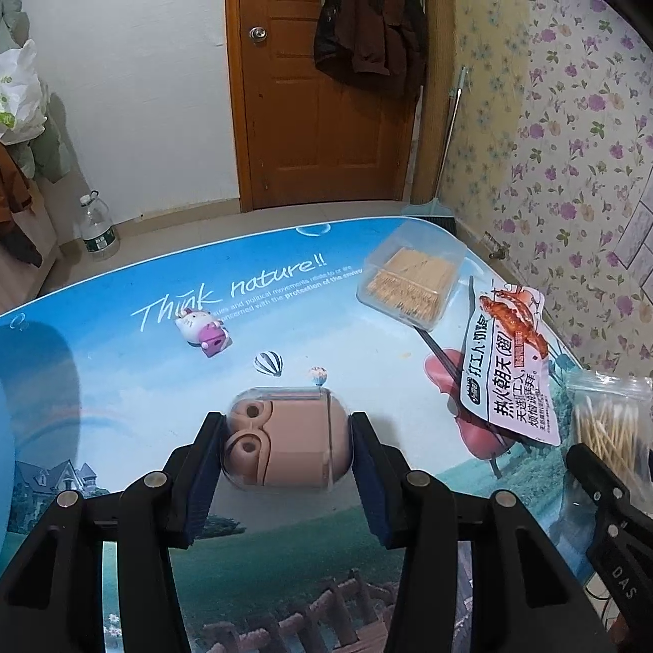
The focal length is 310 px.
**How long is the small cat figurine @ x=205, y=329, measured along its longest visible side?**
~3.8 cm.

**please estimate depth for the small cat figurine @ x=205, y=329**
~17.8 cm.

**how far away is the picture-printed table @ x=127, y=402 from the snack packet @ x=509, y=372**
~23.8 cm.

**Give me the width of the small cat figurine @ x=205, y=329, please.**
~2.3 cm.

